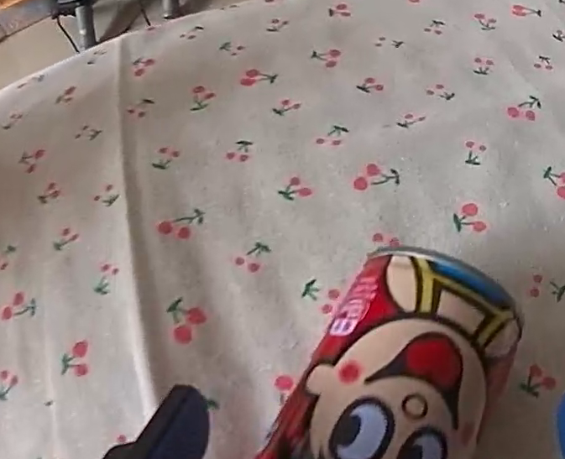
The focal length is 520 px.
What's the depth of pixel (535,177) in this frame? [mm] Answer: 192 millimeters
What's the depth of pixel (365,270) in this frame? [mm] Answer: 139 millimeters
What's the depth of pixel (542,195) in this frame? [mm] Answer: 187 millimeters
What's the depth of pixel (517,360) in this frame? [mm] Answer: 154 millimeters
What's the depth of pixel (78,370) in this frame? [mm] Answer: 171 millimeters
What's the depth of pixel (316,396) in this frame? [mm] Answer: 114 millimeters
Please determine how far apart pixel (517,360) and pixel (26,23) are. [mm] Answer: 1156 millimeters
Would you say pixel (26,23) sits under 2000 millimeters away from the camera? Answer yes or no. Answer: yes
